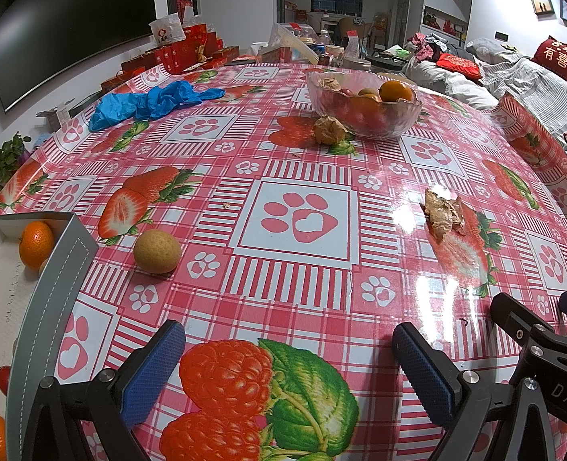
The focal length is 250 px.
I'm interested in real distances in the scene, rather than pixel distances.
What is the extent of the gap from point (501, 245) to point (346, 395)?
17.0cm

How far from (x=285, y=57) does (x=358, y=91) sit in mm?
442

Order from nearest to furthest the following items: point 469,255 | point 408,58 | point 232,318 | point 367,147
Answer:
point 232,318 < point 469,255 < point 367,147 < point 408,58

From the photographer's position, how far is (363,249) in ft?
0.466

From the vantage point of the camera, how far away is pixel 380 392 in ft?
0.292

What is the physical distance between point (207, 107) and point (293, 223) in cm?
24.3

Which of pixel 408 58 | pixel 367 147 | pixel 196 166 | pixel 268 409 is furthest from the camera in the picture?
pixel 408 58

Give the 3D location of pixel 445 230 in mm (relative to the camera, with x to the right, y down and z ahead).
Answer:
(111, -2, 145)

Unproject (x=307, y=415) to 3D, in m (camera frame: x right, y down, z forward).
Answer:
(0.010, 0.079, 0.084)

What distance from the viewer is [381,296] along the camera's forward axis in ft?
0.399

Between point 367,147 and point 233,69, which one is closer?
point 367,147

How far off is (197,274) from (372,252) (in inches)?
4.04

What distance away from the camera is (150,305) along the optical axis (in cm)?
11.9

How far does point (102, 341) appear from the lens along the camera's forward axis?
0.102 m

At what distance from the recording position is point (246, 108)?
288 millimetres

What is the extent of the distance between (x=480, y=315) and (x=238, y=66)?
55.7 centimetres

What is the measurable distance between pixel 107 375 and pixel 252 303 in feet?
0.255

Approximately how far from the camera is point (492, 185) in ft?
0.644

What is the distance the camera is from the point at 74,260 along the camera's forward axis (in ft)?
0.387

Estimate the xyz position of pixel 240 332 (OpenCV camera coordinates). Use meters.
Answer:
(-0.021, 0.049, 0.111)

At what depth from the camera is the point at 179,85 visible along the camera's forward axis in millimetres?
301

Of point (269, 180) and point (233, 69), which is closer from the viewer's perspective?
point (269, 180)

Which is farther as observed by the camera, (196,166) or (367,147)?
(367,147)
